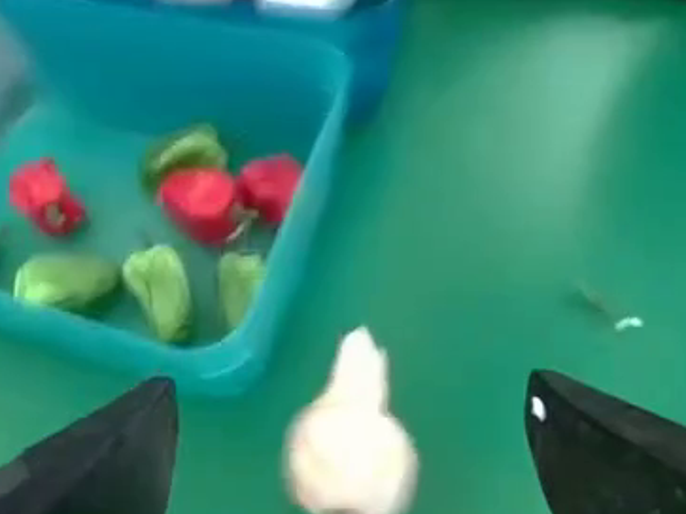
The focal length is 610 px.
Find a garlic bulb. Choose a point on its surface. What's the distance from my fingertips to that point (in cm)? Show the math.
Where the fingertips would meet: pixel (340, 408), depth ≈ 10.9 cm
Garlic bulb: pixel (350, 452), depth ≈ 20.4 cm
Ahead = object depth - fingertip depth = 20.4 - 10.9 = 9.5 cm
Right of the fingertips ≈ 1.3 cm
Down from the fingertips ≈ 3.1 cm
Straight-line distance = √(ahead² + right² + down²) = √(9.5² + 1.3² + 3.1²) = 10.1 cm
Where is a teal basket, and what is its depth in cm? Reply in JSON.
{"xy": [19, 76], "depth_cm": 28.8}
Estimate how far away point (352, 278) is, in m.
0.255
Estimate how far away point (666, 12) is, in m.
0.307
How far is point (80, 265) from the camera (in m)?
0.251
